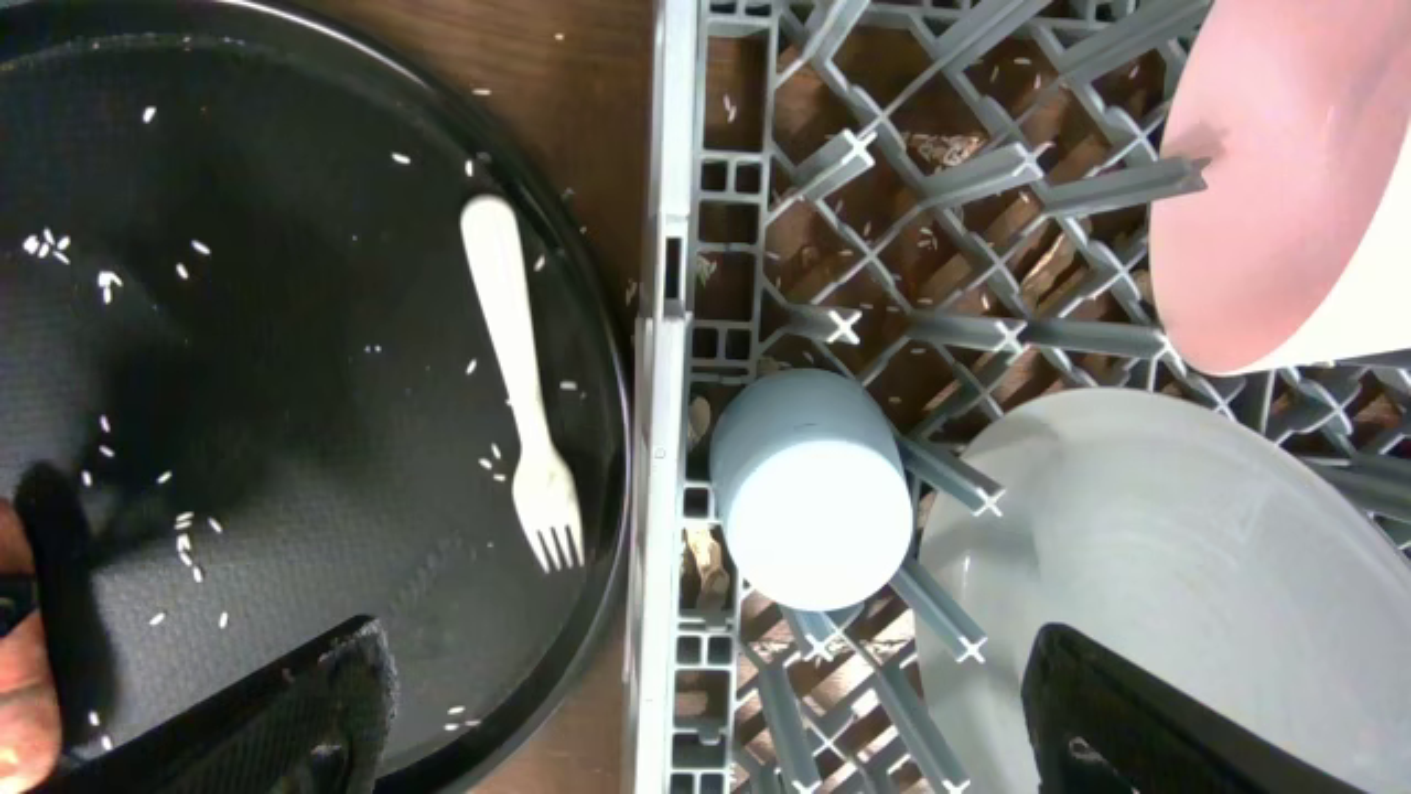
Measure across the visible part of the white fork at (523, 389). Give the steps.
True size ≈ 16.0 cm
Endpoints: (485, 198), (559, 567)
Size in the image = √((559 − 485)² + (567 − 198)²) = 376 px
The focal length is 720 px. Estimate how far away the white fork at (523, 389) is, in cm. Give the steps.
Distance = focal length × true size ÷ size in the image = 720 × 16.0 ÷ 376 = 30.6 cm
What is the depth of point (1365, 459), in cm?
31.8
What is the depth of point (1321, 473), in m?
0.317
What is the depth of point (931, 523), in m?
0.311
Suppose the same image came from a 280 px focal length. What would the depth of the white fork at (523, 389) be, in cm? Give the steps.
Distance = focal length × true size ÷ size in the image = 280 × 16.0 ÷ 376 = 11.9 cm
